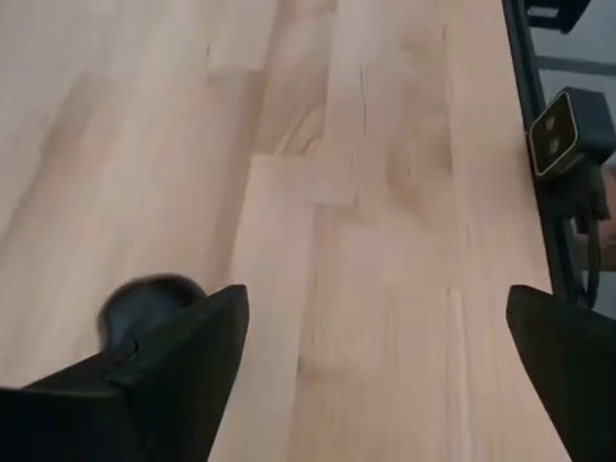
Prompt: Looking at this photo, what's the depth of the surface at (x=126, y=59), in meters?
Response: The surface at (x=126, y=59) sits about 0.332 meters away.

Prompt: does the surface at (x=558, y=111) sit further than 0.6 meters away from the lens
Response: no

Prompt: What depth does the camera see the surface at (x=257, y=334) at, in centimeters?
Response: I'd say 23.6 centimeters.

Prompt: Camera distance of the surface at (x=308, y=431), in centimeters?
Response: I'd say 21.3 centimeters.

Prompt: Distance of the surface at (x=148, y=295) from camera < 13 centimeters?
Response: no

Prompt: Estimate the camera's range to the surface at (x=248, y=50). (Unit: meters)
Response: Looks like 0.336 meters.

